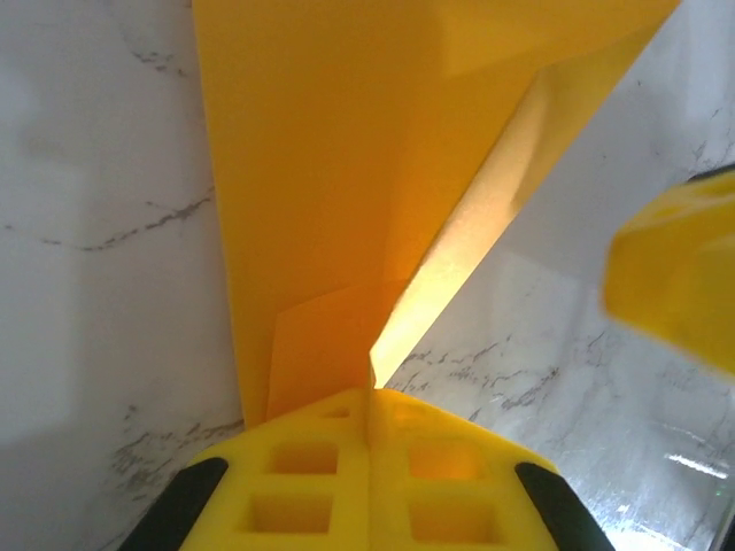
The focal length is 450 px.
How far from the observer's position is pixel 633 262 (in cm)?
6.8

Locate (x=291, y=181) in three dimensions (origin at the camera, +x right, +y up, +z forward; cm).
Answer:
(-1.3, 1.6, 7.9)

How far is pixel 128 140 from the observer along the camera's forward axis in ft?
0.211

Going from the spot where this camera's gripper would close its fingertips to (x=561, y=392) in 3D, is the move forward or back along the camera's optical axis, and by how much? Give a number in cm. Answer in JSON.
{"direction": "forward", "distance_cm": 5.1}

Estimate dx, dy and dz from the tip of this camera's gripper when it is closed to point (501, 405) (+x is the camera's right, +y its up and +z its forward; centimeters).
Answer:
(3.7, -0.7, 3.1)

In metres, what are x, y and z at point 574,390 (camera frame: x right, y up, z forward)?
(0.071, -0.040, 0.151)

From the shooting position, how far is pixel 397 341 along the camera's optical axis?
0.100 meters

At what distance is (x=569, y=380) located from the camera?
149 millimetres

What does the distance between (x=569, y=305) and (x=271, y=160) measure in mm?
110

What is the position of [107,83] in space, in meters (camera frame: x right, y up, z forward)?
(-0.036, 0.027, 0.062)

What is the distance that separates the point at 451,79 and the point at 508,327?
66mm

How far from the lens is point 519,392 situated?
0.131m

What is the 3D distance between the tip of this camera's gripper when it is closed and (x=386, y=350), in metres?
0.014

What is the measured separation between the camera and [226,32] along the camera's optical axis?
0.070 meters

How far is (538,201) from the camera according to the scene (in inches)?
5.07

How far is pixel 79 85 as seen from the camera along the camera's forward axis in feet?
0.198

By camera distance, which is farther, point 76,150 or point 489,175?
point 489,175

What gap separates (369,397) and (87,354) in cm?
4.7

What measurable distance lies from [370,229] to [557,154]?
7.5cm

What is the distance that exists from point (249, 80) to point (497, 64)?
0.068 m

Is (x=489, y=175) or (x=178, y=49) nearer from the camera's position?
(x=178, y=49)

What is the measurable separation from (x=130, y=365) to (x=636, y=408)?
195 mm

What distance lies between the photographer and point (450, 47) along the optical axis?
100mm

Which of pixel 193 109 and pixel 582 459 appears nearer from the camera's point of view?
pixel 193 109

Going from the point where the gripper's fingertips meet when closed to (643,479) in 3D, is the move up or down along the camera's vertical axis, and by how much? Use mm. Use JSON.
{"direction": "down", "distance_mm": 62}

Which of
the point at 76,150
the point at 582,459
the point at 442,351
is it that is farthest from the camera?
the point at 582,459

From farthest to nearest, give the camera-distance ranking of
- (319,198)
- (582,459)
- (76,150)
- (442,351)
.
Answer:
(582,459) > (442,351) > (319,198) > (76,150)
